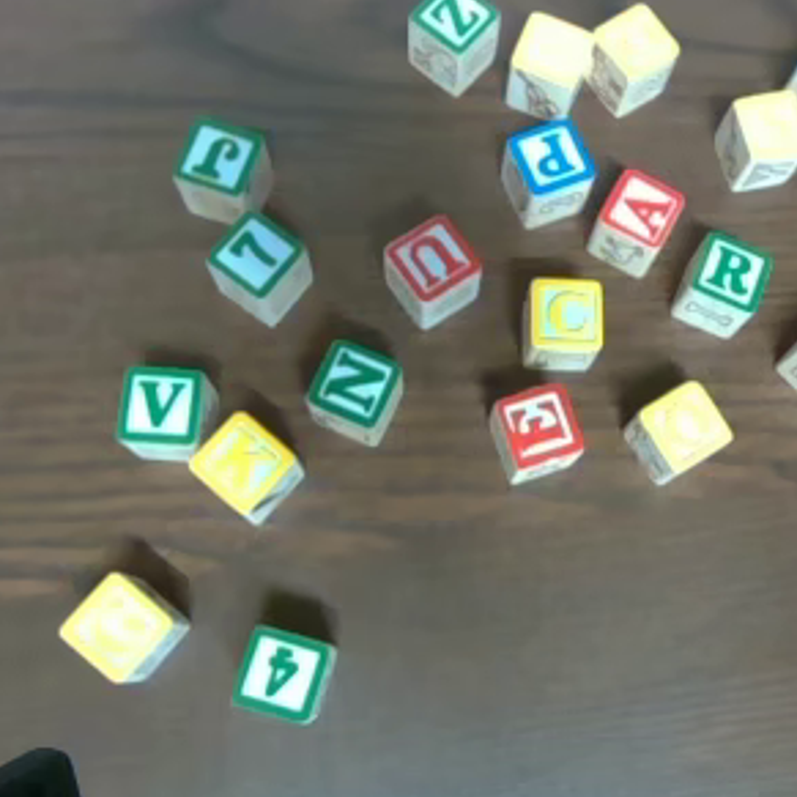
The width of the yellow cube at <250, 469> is 0.04 metres.
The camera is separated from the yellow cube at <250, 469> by 0.34 metres.
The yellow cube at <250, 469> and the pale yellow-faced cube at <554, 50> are 0.22 metres apart.
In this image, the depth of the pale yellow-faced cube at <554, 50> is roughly 0.39 metres.
